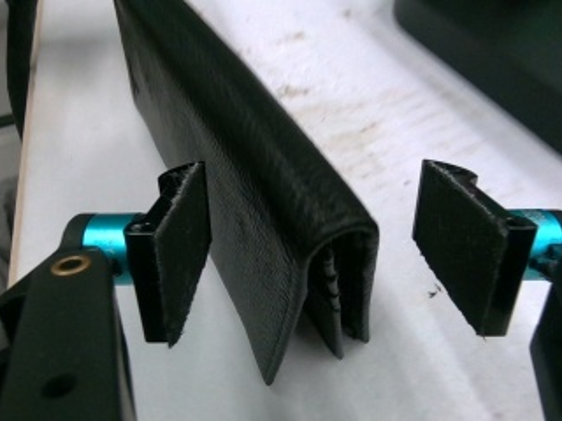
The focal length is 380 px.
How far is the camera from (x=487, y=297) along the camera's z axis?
79 mm

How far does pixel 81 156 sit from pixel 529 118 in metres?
0.261

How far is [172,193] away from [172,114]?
0.318 ft

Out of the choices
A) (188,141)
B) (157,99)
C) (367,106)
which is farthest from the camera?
(367,106)

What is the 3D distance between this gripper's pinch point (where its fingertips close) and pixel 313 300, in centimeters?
3.9

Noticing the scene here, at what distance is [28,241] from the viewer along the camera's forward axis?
200 mm

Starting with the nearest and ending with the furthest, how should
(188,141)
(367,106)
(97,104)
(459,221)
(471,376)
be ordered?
(459,221), (471,376), (188,141), (367,106), (97,104)

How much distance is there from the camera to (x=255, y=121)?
0.105 metres

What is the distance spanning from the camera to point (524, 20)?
0.282m

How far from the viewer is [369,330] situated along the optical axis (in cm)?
15.1

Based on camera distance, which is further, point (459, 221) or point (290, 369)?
point (290, 369)

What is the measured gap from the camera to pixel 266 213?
95 millimetres

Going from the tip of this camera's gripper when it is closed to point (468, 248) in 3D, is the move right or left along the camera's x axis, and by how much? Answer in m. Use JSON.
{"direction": "right", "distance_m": 0.032}

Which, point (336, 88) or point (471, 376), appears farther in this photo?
point (336, 88)

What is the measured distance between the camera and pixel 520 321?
14.7 centimetres

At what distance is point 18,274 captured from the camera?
187 millimetres

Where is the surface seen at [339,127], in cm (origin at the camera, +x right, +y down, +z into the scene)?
(3.5, -5.0, 22.8)

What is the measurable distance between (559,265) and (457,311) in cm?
8.9

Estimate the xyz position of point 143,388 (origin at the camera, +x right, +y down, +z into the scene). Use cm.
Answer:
(-5.3, 6.9, 14.7)

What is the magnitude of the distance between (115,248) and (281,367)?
9.3 centimetres

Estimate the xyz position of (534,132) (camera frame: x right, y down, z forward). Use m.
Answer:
(0.137, -0.042, 0.205)

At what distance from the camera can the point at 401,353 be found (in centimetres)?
14.4

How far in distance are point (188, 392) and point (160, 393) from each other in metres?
0.011

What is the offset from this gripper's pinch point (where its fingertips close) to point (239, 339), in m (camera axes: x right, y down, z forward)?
(-0.026, 0.046, 0.042)

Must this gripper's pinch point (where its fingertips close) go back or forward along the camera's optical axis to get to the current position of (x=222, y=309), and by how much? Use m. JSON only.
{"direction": "forward", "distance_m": 0.051}

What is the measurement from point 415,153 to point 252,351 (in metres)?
0.135
